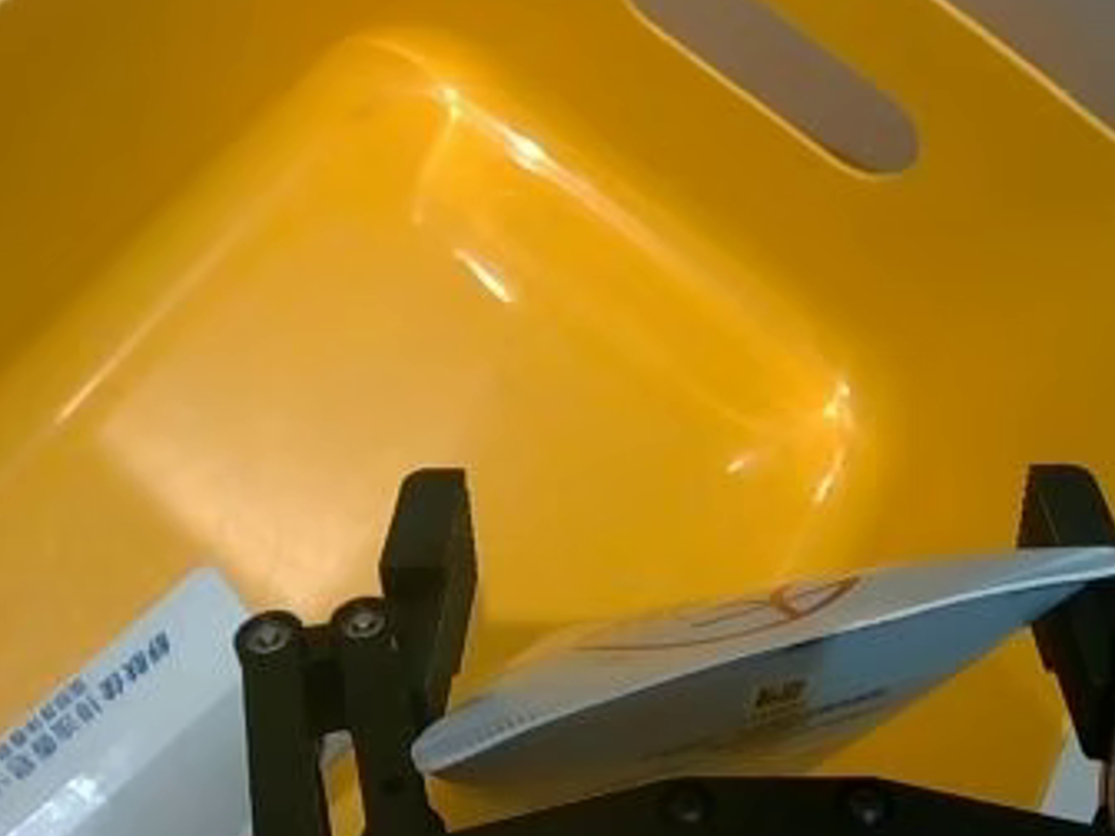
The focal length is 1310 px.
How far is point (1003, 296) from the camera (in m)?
0.302
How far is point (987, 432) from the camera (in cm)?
30.7
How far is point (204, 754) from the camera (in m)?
0.185
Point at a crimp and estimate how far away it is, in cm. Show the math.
Pixel: (761, 661)
Opposite edges: (416, 743), (1064, 602)
Size in the image = sqrt((1064 - 416)^2 + (743 - 602)^2) = 663 px
Actual size: about 7.2 cm
Distance = focal length * actual size / size in the image = 1310 * 7.2 / 663 = 14.2 cm
